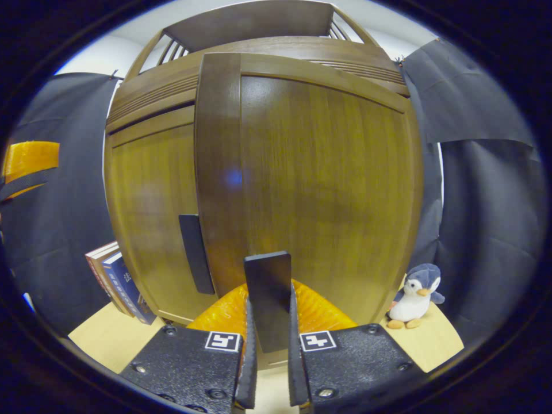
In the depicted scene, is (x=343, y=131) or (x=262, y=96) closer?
(x=262, y=96)

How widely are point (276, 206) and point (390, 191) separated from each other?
0.13 meters

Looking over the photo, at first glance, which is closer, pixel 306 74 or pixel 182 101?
pixel 306 74

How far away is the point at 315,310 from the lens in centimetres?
8.9

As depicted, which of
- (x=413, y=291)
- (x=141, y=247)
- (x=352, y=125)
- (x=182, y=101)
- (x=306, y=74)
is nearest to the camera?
(x=306, y=74)

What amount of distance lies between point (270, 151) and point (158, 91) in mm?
245

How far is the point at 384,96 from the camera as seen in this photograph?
144 millimetres

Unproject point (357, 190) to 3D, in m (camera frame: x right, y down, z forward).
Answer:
(0.079, -0.019, 0.166)

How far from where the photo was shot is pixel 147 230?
26.0 cm

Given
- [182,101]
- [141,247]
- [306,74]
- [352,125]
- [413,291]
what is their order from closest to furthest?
[306,74] < [352,125] < [182,101] < [141,247] < [413,291]

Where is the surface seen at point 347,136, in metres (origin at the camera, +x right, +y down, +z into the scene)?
(0.067, -0.074, 0.151)

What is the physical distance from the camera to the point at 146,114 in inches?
8.09

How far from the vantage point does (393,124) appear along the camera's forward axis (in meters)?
0.16

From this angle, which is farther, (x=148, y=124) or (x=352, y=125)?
(x=148, y=124)

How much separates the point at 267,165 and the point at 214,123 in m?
0.06

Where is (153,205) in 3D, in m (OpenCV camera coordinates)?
(-0.195, -0.004, 0.246)

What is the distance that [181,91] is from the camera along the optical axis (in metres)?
0.20

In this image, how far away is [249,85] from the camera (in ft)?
0.39

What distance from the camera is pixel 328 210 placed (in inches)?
6.46

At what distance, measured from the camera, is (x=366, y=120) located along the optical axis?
15.0cm

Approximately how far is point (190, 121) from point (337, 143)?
0.640ft

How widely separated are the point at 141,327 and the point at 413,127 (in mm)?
821

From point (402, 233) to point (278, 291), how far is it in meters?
0.18
